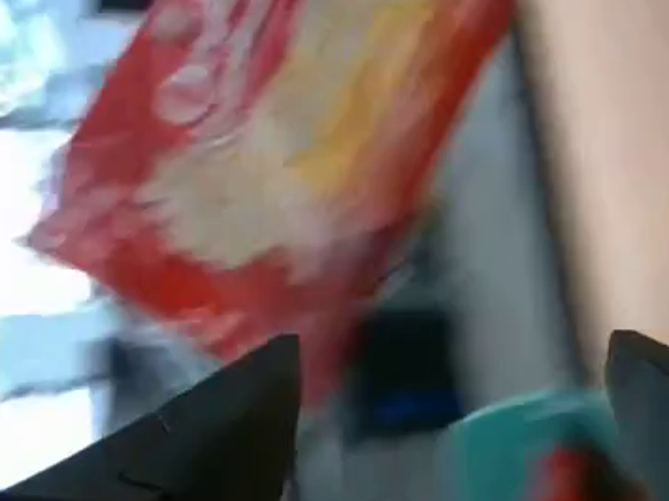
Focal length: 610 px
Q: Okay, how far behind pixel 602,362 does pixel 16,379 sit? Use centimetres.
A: Approximately 266.8 cm
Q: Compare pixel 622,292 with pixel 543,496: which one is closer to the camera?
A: Pixel 543,496
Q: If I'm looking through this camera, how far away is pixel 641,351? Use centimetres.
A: Approximately 8.8 cm
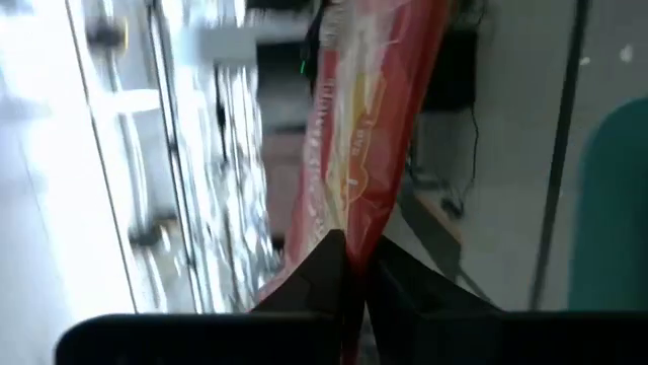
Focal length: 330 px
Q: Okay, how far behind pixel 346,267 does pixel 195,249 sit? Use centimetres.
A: Approximately 261.0 cm
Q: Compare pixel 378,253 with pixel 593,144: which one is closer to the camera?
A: Pixel 378,253
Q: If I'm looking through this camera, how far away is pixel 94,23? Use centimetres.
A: Approximately 223.4 cm
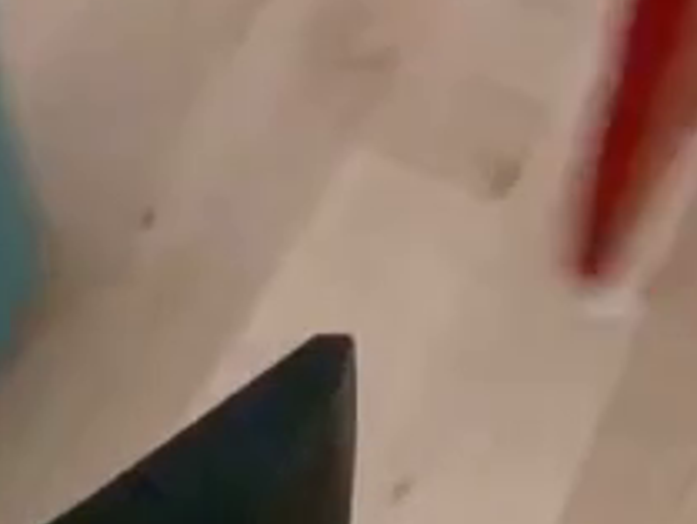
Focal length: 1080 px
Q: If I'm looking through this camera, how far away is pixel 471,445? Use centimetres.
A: Approximately 27.3 cm
